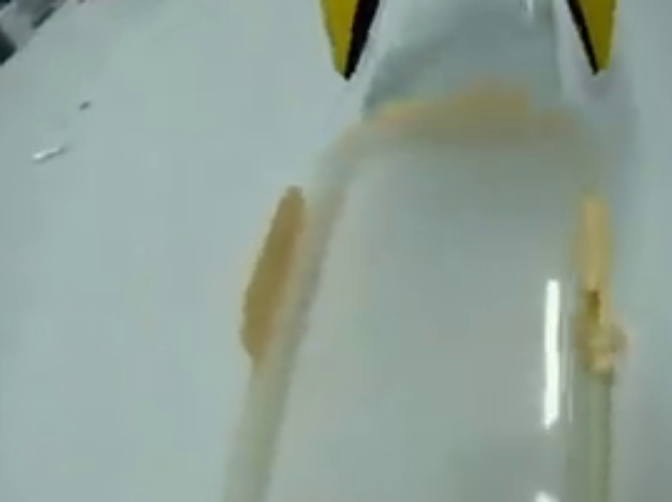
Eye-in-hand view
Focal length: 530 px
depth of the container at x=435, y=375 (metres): 0.153
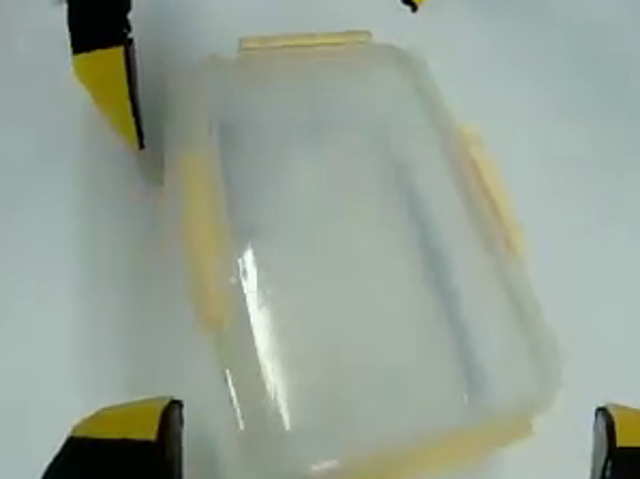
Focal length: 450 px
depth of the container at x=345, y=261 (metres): 0.224
